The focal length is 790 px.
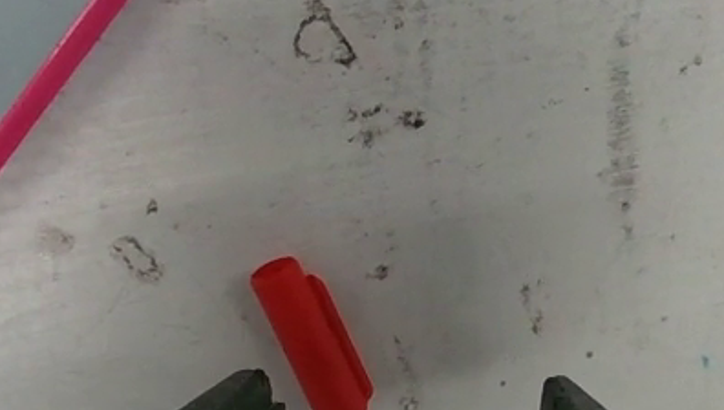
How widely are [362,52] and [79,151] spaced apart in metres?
0.06

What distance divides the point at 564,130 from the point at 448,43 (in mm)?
33

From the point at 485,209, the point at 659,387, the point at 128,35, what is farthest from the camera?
the point at 659,387

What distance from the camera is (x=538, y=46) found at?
0.17 metres

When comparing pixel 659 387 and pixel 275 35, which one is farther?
pixel 659 387

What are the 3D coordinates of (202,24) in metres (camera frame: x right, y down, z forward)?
(-0.030, -0.034, 0.161)

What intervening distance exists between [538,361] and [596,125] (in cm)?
5.9

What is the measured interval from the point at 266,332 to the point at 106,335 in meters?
0.03

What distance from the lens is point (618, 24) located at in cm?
17.4

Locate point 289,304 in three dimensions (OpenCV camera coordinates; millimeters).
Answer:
(-15, 22, 170)

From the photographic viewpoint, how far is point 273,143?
0.554ft

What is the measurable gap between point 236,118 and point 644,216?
0.320 feet

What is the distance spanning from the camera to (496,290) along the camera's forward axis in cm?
18.5

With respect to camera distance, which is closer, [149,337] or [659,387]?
[149,337]

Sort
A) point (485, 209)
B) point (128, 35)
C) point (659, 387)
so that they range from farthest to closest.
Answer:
point (659, 387) > point (485, 209) > point (128, 35)

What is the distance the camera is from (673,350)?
0.649 feet

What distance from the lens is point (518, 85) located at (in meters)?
0.17

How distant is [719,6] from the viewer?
0.18 meters

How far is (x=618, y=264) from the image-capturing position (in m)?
0.19

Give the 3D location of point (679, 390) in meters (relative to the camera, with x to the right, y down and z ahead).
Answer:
(0.085, 0.049, 0.201)

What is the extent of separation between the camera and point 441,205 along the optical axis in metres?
0.18

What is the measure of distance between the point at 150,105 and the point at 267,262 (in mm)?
40

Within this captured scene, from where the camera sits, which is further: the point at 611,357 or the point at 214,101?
the point at 611,357
